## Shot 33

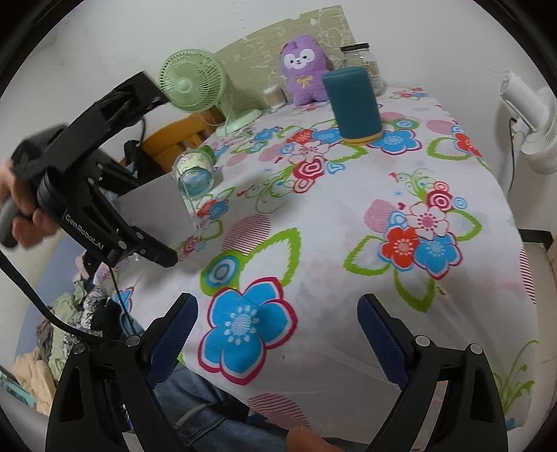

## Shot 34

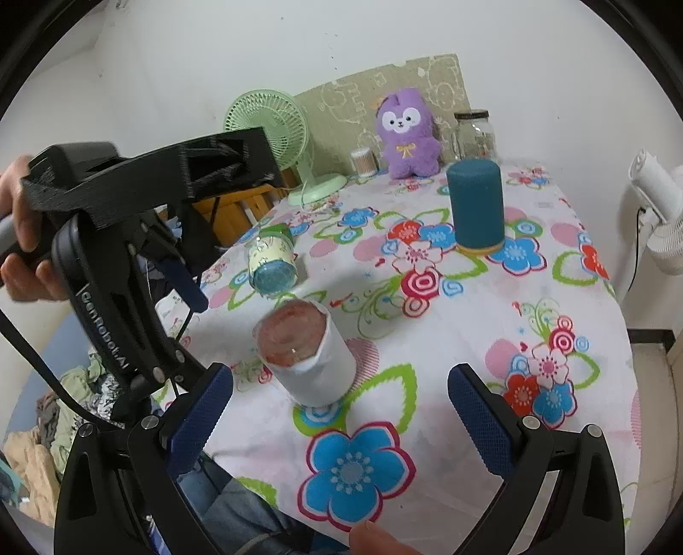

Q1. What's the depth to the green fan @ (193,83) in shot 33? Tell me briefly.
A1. Roughly 444 millimetres.

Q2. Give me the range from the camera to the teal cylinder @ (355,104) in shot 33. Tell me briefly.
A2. Approximately 222 millimetres.

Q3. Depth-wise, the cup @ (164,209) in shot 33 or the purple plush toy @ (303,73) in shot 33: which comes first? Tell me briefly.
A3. The nearer one is the cup.

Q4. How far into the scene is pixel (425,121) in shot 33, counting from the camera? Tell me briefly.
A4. Roughly 249 millimetres.

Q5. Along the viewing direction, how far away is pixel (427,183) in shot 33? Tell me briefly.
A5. The depth is 172 millimetres.

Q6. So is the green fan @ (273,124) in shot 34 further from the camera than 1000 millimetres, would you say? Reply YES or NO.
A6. NO.

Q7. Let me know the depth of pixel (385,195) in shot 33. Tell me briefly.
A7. It's roughly 186 millimetres from the lens.

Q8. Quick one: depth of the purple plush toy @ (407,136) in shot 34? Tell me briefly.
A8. Somewhere near 486 millimetres.

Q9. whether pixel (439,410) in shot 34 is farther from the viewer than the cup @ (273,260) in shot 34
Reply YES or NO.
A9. NO.

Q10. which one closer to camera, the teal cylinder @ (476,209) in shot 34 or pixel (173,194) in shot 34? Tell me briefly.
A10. Pixel (173,194) in shot 34, by the look of it.

